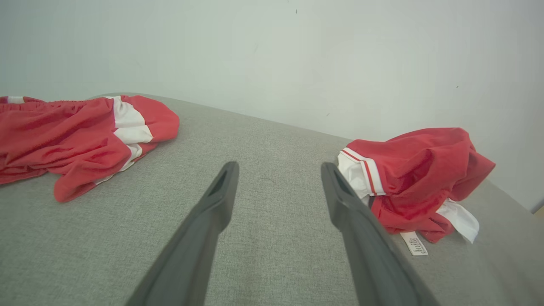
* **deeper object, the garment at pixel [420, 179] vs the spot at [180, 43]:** spot at [180, 43]
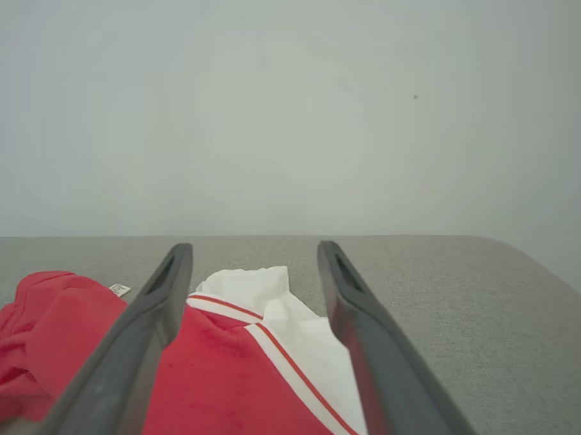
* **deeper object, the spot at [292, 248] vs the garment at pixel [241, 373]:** spot at [292, 248]
